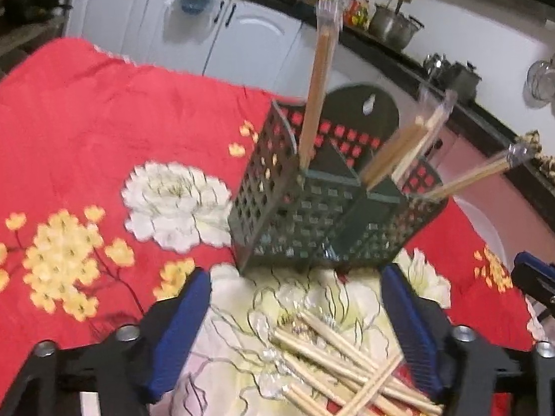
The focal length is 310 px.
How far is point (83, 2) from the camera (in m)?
1.047
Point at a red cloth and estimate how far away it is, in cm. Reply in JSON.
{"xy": [63, 132], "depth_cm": 25.9}
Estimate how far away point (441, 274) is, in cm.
35.8
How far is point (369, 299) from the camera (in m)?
0.277
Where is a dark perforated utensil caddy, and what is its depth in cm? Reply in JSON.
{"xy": [292, 217], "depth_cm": 22.4}
